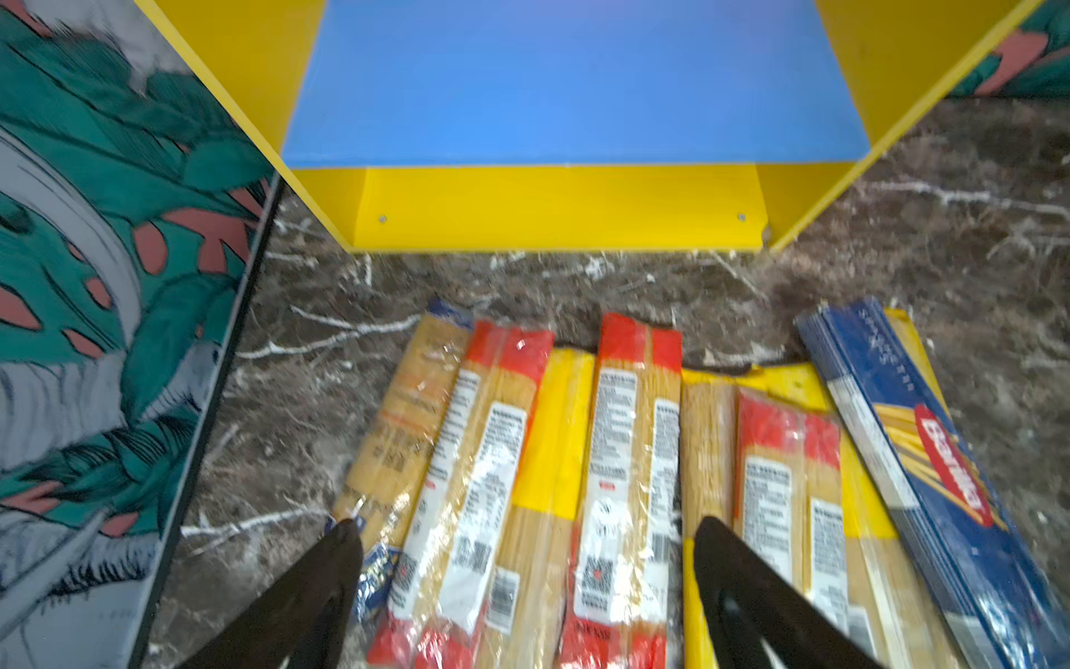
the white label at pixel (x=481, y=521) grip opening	4 centimeters
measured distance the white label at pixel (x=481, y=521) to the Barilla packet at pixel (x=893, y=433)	34 centimeters
